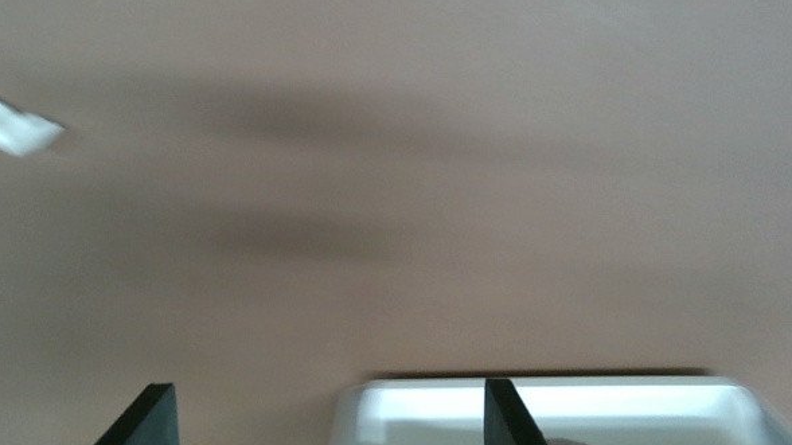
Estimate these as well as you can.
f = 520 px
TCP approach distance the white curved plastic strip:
193 mm
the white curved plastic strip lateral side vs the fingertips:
left
